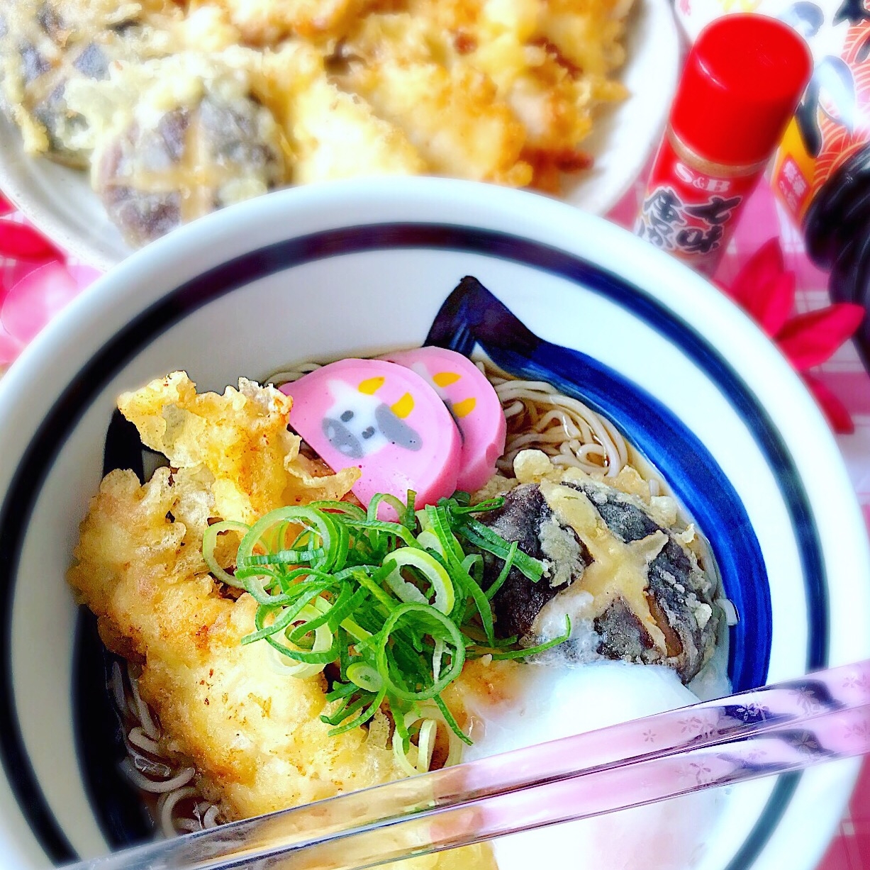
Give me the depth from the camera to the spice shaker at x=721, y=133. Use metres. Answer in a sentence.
In this image, the depth of the spice shaker at x=721, y=133 is roughly 0.334 metres.
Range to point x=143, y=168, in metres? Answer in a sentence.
The distance from the camera to point x=143, y=168 is 0.378 metres.
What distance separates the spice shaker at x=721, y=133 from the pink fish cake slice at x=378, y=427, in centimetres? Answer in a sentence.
As the crow flies, the spice shaker at x=721, y=133 to the pink fish cake slice at x=378, y=427 is 11.5 centimetres.
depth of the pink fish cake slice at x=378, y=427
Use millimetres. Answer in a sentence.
Relative to the camera, the pink fish cake slice at x=378, y=427 sits at a depth of 322 millimetres.
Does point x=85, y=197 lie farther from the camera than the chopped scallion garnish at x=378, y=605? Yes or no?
yes
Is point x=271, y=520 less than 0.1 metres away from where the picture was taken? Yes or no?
no
